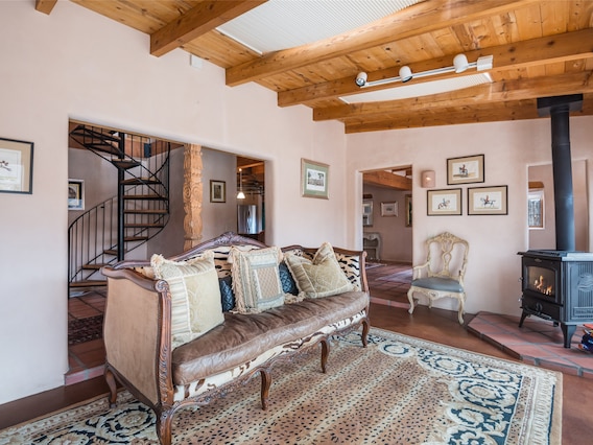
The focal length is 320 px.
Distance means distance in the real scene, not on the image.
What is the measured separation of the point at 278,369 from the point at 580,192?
5.47 m

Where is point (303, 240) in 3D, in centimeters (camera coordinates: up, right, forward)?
(-25, 9, 438)

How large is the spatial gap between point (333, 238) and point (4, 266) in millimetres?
3901

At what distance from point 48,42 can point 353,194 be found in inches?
163

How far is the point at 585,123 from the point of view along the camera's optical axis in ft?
12.3

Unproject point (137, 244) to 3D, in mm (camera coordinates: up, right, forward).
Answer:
(-423, -2997, 5848)

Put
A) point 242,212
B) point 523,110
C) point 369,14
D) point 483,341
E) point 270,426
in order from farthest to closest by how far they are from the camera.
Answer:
1. point 242,212
2. point 523,110
3. point 483,341
4. point 369,14
5. point 270,426

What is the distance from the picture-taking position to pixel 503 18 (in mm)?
2426

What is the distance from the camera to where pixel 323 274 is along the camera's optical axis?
118 inches

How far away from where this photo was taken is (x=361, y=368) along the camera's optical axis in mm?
2627

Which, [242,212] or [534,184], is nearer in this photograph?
[534,184]

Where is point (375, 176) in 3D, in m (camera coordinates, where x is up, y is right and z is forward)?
(1.05, 1.78, 7.30)

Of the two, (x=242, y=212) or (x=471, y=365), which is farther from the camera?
(x=242, y=212)

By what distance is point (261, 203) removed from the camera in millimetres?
11660

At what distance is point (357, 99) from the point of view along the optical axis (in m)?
3.94

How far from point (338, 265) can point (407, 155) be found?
244 cm

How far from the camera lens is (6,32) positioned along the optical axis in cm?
200

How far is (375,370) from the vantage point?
2.59m

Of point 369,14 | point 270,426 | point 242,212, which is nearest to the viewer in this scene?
point 270,426

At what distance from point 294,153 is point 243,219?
7.10 meters

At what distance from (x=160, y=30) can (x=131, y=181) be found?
2471 mm

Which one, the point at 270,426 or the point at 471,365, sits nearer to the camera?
the point at 270,426

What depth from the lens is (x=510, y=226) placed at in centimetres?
409
